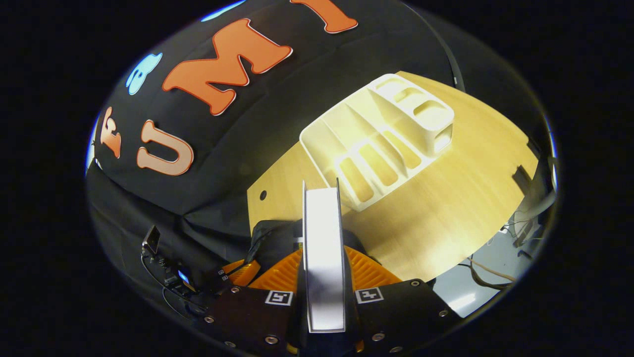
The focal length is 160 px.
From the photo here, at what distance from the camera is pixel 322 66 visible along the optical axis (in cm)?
40.7

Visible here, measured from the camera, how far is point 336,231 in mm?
124

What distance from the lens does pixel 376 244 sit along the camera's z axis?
0.363 meters

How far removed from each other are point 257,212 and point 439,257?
730 mm

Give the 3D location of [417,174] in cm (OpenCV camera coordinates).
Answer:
(26.1, -2.3, 35.8)

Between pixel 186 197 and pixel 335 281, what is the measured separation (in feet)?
2.820

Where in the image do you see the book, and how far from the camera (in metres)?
(322, 223), 0.129 metres

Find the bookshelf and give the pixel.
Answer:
(381, 144)

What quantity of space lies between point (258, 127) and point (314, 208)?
0.537 metres

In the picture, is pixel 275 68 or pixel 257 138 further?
pixel 257 138

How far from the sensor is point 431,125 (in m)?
0.248

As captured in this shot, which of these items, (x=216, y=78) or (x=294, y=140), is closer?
(x=216, y=78)

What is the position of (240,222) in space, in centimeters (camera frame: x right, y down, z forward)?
(-45.6, 27.1, 84.4)

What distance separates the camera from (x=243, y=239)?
90.0 centimetres

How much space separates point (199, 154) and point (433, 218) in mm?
810

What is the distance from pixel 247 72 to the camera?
13.01 inches

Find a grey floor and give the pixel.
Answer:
(460, 297)

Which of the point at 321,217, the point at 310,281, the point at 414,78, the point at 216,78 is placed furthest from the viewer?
the point at 414,78

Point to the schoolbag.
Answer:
(277,236)

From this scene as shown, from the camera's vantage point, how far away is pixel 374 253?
35.7cm

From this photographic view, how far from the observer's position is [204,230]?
27.75 inches
